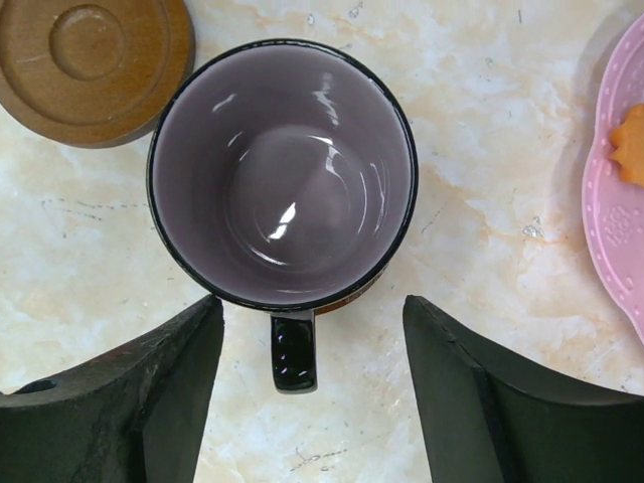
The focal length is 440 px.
In the real scene, the spot at <582, 210> and the spot at <637, 330> are separated by 7 cm, point to point.
The spot at <367, 42> sits 24 cm from the camera.
Going straight from the spot at <371, 392> to the spot at <367, 42> covers 19 cm.
